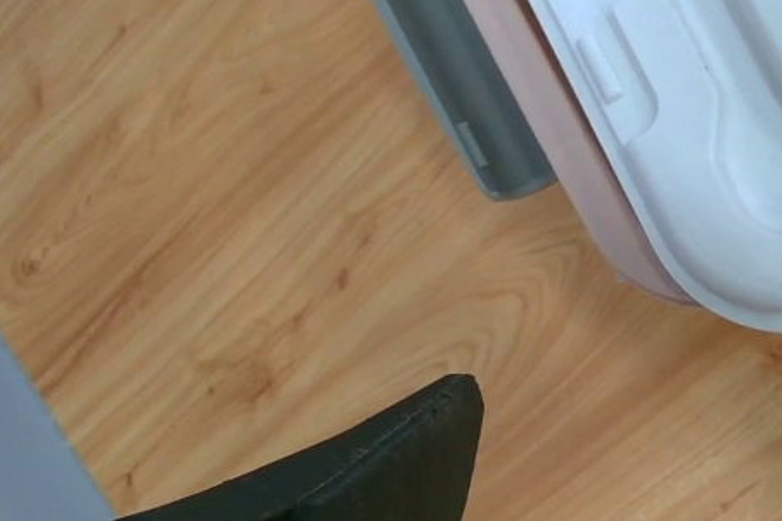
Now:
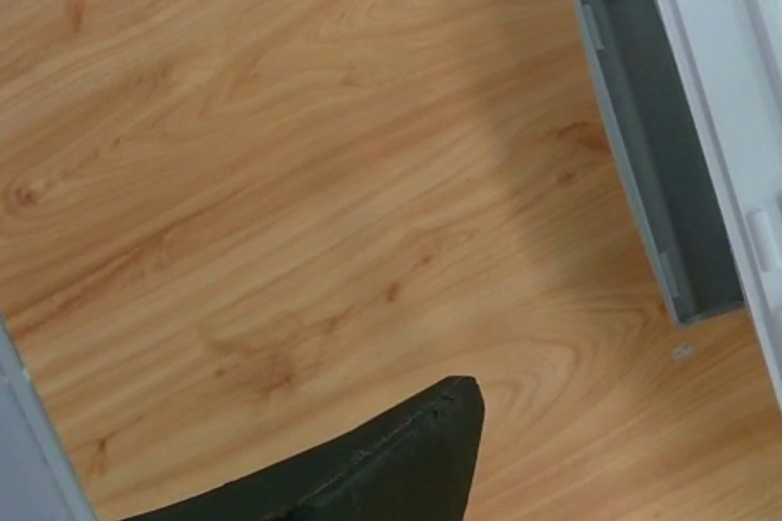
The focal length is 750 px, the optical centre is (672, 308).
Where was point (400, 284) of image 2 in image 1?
[348, 269]
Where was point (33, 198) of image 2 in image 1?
[35, 266]
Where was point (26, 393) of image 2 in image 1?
[64, 445]
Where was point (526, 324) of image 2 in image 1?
[470, 280]
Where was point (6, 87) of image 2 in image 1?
out of view
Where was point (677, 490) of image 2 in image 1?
[651, 419]
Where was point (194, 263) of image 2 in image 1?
[171, 293]
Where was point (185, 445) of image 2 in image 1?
[196, 465]
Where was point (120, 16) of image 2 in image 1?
[71, 84]
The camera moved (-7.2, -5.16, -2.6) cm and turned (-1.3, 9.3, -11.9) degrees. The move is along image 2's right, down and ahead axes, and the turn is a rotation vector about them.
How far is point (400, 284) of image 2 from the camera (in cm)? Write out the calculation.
In image 1: (348, 269)
Lens distortion: small
Corrected for the turn = (348, 269) rotated by (1.3, -9.3, 11.9) degrees = (210, 162)
Parallax in x = 210 − 400 = -190 px
Pixels from centre = 210 − 672 = -462 px
Depth = (focal length × move right − pixels from centre × move ahead) / parallax = (750 × (-7.2) − (-462) × (-2.6)) / (-190) = (-5400 − 1201.2) / (-190) = -6601.2 / (-190) = 34.7 cm
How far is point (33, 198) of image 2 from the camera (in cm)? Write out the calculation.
In image 1: (35, 266)
Lens distortion: too large to triangulate
Depth by eye ≈ 34.7 cm
